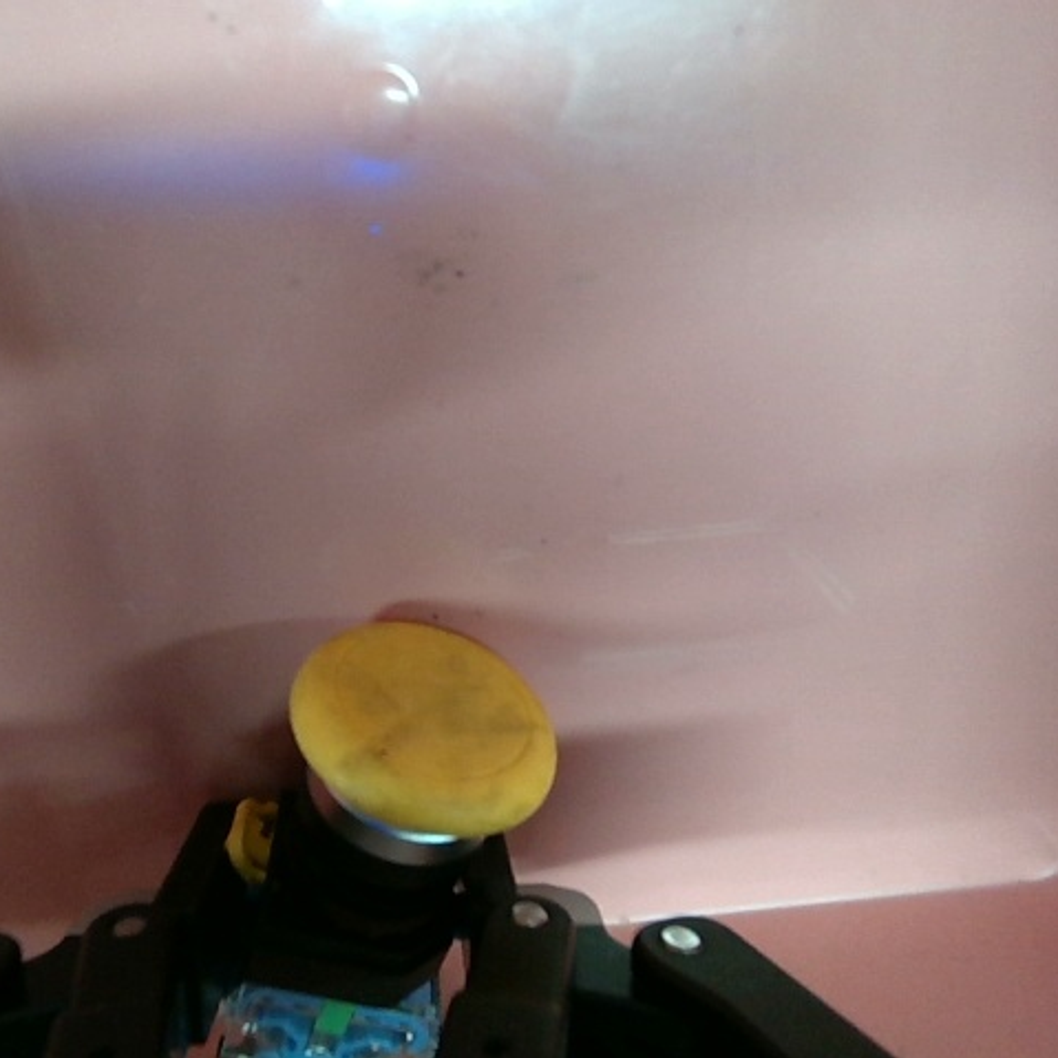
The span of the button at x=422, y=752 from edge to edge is 0.040 metres.
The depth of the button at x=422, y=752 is 0.120 metres.
